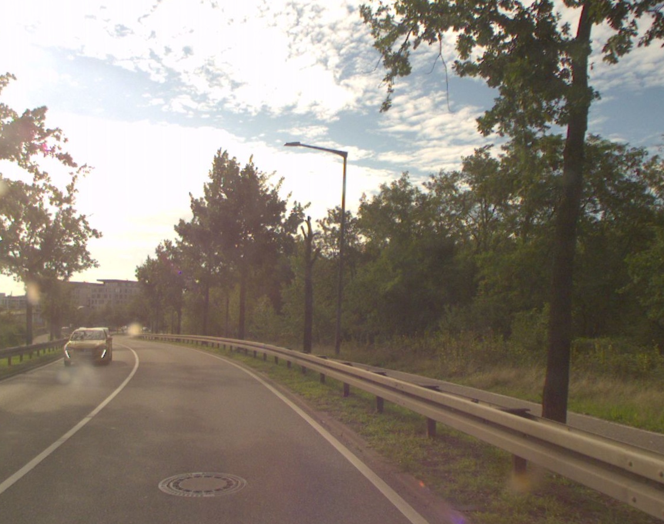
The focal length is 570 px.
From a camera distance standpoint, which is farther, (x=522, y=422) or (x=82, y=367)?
(x=82, y=367)

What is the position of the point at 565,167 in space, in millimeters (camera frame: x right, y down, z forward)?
(2203, -880, 6278)

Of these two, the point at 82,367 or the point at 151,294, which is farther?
the point at 151,294

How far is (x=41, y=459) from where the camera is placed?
593 cm

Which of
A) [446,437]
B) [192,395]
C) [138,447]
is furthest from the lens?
[192,395]

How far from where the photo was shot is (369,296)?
3637 centimetres

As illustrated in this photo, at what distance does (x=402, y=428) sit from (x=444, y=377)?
8145 mm

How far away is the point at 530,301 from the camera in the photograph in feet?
98.4

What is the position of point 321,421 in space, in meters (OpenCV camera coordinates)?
(-0.21, 2.38, 8.50)

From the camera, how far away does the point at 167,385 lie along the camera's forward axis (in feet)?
44.1

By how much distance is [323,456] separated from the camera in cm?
638

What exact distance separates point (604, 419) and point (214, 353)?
20395 mm

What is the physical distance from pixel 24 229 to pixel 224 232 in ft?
35.2

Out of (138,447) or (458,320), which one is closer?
(138,447)

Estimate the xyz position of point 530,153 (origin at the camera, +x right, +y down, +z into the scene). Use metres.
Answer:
(2.05, -1.13, 6.86)

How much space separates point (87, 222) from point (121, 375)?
15.6 m

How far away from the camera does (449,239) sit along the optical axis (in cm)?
4257

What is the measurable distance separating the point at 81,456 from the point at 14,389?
852 cm

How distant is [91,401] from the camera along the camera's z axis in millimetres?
10746

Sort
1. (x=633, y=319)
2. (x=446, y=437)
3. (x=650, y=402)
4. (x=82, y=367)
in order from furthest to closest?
(x=633, y=319)
(x=82, y=367)
(x=650, y=402)
(x=446, y=437)

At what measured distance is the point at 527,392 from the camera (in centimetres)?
1235

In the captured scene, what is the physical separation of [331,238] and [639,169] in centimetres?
2380

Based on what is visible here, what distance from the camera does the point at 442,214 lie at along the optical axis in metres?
39.5
